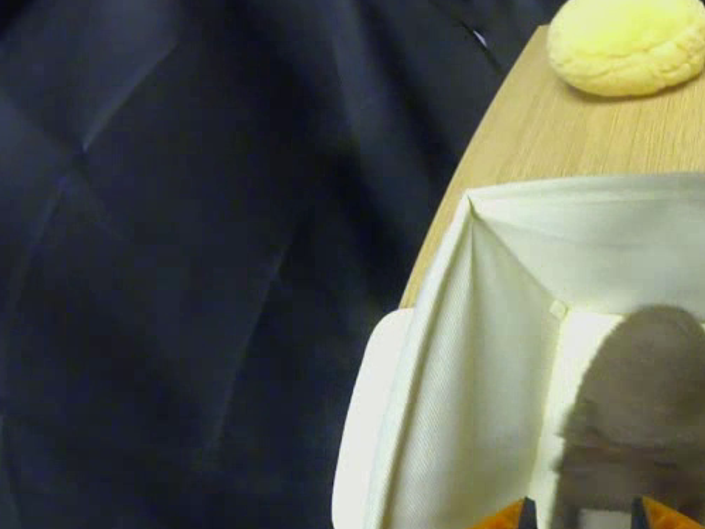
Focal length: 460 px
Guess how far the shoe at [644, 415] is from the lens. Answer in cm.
Roughly 20.1 cm.

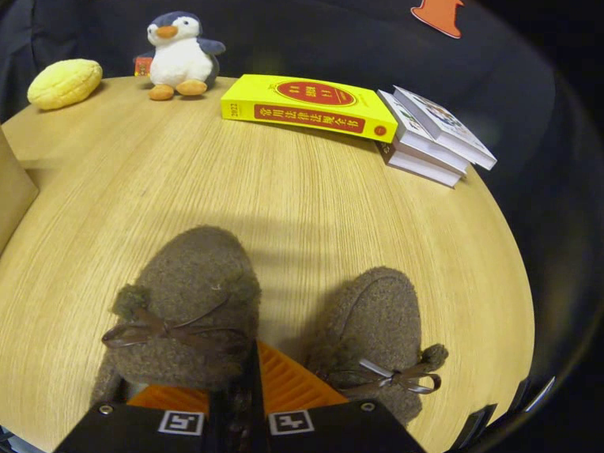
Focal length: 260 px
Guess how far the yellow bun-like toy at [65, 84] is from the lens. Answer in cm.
Roughly 25.4 cm.

